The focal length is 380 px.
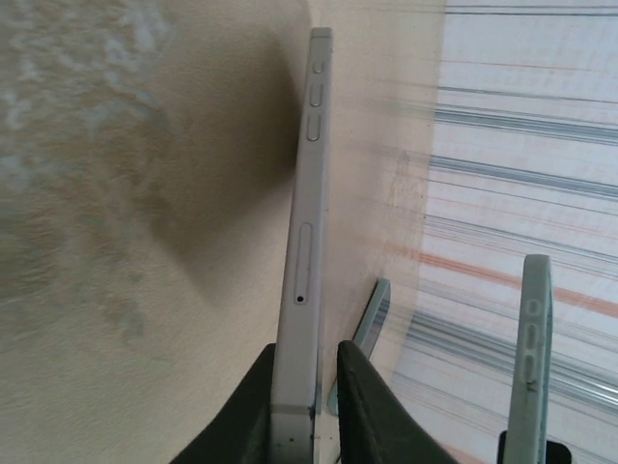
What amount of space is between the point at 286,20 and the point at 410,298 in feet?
2.35

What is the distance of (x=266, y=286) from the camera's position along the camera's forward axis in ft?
0.60

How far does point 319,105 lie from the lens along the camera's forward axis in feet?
0.36

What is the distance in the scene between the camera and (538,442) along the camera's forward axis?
147 mm

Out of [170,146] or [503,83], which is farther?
[503,83]

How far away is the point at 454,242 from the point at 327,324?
0.46 m

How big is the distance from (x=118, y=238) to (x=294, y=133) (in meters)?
0.09

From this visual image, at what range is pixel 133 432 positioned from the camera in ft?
0.40

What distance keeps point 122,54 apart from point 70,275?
0.05m

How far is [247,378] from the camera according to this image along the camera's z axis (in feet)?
0.24

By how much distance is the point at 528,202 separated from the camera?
1.738 ft

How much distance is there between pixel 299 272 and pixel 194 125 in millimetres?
59

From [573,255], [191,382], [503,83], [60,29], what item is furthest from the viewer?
[573,255]

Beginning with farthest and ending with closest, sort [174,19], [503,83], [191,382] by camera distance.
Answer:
[503,83] → [191,382] → [174,19]

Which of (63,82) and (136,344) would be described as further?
(136,344)

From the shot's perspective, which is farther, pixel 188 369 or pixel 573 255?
pixel 573 255

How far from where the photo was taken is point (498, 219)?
583 millimetres

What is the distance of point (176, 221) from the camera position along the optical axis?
115 millimetres

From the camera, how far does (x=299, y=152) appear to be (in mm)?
101

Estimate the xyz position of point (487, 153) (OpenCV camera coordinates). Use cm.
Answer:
(24.1, -10.1, 49.6)

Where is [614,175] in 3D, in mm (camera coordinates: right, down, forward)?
(367, -64, 442)

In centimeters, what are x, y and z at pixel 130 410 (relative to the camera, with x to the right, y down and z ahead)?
(-5.6, 5.8, 11.9)

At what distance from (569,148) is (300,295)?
491 mm
